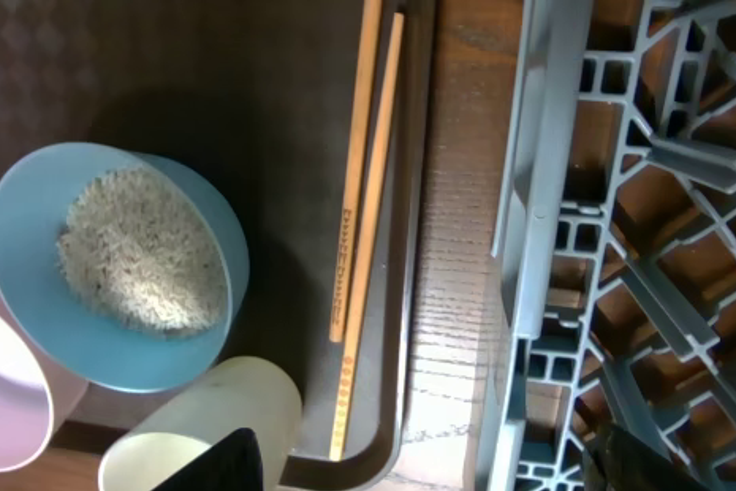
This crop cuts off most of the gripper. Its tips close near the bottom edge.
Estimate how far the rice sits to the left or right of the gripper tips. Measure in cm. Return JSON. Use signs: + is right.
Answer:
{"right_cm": -14}
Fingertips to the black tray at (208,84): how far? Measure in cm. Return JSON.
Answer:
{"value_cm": 22}
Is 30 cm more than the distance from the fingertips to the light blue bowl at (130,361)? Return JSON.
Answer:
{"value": true}
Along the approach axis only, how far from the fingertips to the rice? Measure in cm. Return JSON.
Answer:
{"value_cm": 17}
